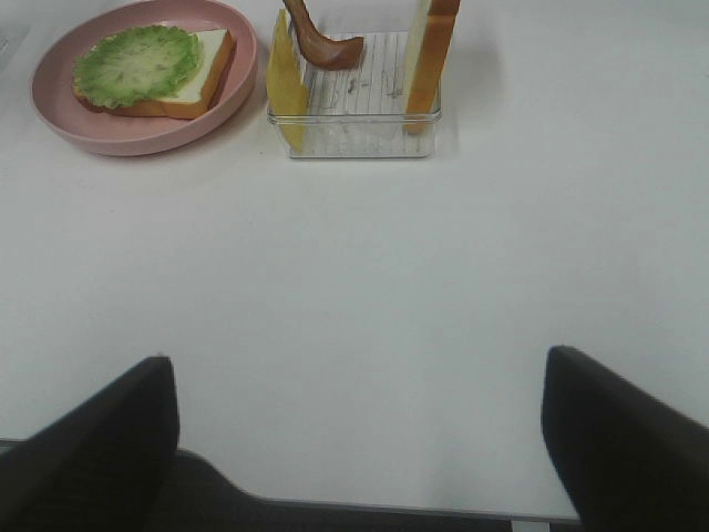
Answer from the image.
[request] How far does the hand have to reach forward to get level with the bread near (191, 104) in millimetres?
[reply] About 380 mm
[request] Across and up/down, how far is the bread near (191, 104) from where the TCP is pointing in millimetres?
[reply] 129 mm left; 16 mm up
